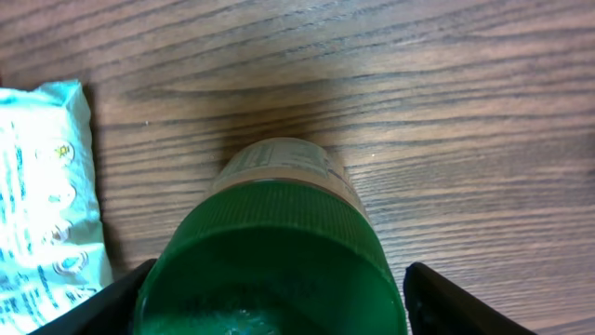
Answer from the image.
Operator: Does dragging the Pantree pouch seen at (54, 263) rightward take it away from the middle of the image?
1: yes
2: no
Robot: 2
Operator: Which side of the Pantree pouch seen at (54, 263), left or right, should a spoon go if it must sit between the Pantree pouch seen at (54, 263) and the green ribbed lid seen at (271, 266) in the picture?
1: left
2: right
Robot: 2
Operator: If the lens is focused on the Pantree pouch seen at (54, 263), should I tell the photographer to turn the focus farther or nearer to sharpen the green ribbed lid seen at (271, 266)?
1: farther
2: nearer
Robot: 2
